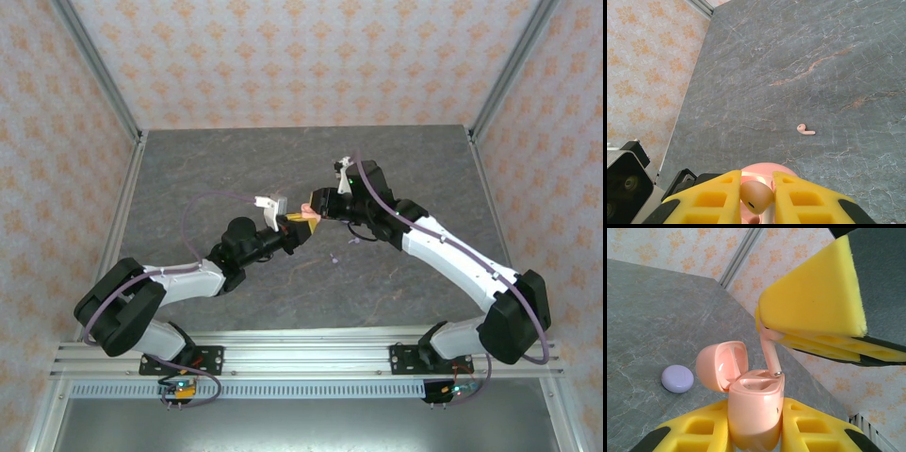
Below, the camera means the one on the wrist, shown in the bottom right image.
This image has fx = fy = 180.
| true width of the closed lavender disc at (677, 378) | 5cm |
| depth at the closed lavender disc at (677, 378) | 28cm |
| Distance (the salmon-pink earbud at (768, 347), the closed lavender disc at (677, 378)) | 24cm |
